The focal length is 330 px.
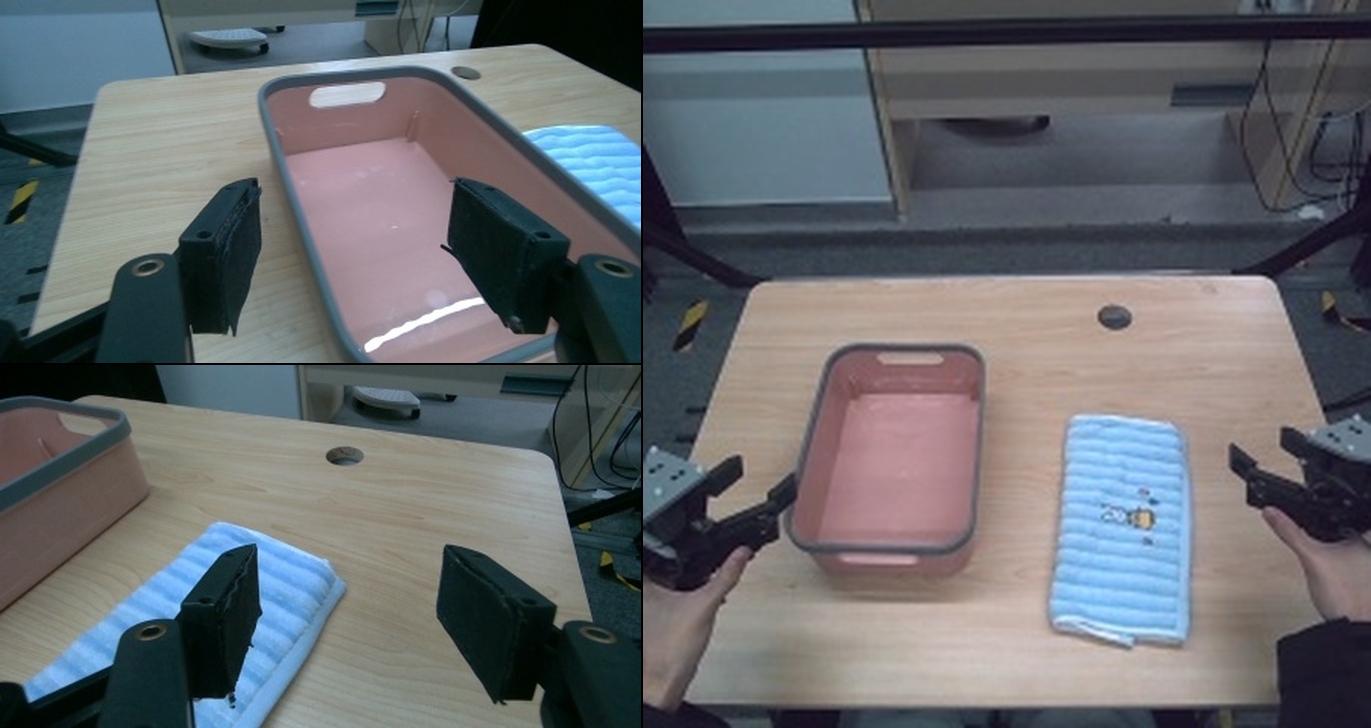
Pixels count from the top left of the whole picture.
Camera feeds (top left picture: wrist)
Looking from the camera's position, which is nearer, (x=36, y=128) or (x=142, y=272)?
(x=142, y=272)

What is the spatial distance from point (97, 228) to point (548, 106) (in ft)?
1.905

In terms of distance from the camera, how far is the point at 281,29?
215.4 cm

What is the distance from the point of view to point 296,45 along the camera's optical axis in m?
1.996

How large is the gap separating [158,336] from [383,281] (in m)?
0.229

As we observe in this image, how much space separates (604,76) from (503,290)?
69.5cm

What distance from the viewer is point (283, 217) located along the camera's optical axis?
0.302 metres

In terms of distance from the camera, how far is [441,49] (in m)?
1.856

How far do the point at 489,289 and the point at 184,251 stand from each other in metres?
0.072

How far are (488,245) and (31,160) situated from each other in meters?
1.511

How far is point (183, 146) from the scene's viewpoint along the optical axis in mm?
367

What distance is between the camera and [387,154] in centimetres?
37.2

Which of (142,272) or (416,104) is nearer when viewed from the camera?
(142,272)

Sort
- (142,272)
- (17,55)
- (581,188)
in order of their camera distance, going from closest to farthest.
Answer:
1. (142,272)
2. (581,188)
3. (17,55)

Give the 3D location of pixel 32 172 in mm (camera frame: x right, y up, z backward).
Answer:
(-980, 31, -1115)

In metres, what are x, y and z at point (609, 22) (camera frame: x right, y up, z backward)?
(0.932, 0.514, -1.057)

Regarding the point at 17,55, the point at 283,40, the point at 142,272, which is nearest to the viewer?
the point at 142,272

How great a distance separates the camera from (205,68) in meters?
1.726

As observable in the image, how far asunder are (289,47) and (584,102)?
172.3 cm

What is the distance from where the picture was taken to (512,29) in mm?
1333

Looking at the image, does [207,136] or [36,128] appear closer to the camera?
[207,136]

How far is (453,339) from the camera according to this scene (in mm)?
229

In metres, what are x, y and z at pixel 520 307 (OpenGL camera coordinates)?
(0.044, -0.028, -0.072)
